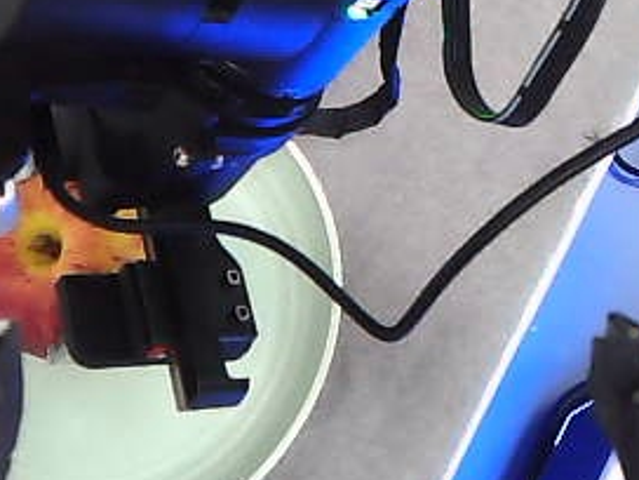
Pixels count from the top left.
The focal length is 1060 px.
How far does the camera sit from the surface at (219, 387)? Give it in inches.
12.4 in.
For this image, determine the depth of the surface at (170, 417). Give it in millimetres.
425 mm.
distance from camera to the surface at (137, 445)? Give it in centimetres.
42.3 cm.
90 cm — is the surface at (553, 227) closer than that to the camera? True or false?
True.
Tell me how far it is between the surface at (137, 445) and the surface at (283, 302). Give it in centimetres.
7.8 cm.
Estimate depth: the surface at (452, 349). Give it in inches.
16.9 in.
